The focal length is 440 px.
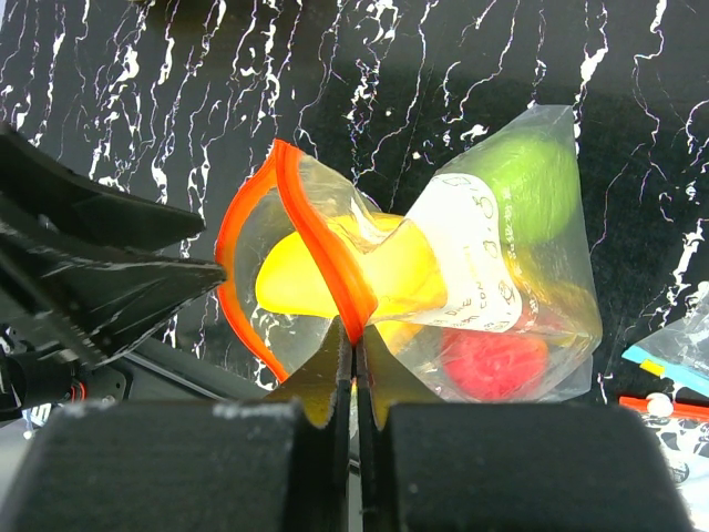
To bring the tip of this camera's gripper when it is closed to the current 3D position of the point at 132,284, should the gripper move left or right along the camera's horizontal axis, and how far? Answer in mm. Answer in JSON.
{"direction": "left", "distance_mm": 117}

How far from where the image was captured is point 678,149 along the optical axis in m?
0.325

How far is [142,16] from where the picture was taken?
49.5 cm

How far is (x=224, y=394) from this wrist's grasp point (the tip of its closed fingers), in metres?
0.354

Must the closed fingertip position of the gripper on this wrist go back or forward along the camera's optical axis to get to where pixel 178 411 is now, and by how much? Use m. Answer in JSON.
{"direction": "back", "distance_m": 0.115}

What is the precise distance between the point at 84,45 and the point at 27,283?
1.566ft

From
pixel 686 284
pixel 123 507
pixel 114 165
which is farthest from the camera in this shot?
pixel 114 165

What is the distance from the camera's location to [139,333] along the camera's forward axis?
243mm

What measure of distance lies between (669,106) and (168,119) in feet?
1.562

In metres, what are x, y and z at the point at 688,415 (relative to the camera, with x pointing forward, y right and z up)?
(0.314, 0.241, -0.106)

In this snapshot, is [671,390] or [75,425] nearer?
[75,425]

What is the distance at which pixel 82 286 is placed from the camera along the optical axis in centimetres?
21.1

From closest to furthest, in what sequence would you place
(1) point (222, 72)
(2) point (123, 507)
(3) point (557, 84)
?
(2) point (123, 507) < (3) point (557, 84) < (1) point (222, 72)

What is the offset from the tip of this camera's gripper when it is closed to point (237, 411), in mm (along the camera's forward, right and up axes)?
(-115, -8, 8)

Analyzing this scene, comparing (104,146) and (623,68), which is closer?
(623,68)

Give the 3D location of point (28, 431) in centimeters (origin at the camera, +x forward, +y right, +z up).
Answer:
(54.3, -41.8, -20.4)

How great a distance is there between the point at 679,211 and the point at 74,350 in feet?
1.348

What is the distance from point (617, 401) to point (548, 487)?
0.369 metres

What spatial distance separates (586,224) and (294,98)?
11.56 inches

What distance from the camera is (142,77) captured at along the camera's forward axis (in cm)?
49.3

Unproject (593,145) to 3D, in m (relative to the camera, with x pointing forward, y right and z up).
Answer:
(0.344, 0.187, 0.100)

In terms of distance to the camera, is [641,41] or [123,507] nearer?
[123,507]

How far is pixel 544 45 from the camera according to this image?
1.170 feet

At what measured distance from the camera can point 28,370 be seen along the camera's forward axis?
45.4 cm

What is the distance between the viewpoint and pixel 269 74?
0.440 metres

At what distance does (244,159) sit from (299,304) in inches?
9.59

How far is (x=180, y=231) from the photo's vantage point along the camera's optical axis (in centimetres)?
29.3
